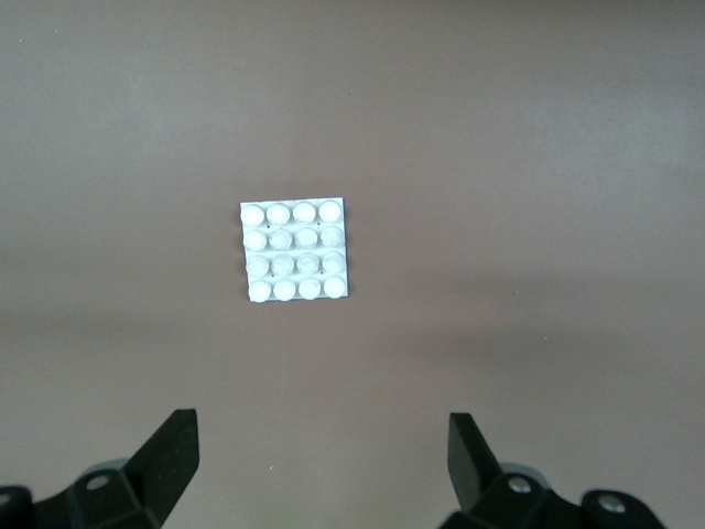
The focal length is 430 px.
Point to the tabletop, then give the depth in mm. column 551, row 165, 535 millimetres
